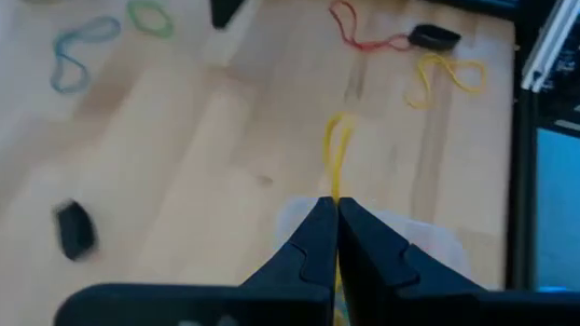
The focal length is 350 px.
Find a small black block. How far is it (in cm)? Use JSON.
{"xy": [76, 226], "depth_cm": 31.3}
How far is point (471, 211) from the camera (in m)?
0.350
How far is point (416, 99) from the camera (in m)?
0.404
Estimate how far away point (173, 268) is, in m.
0.316
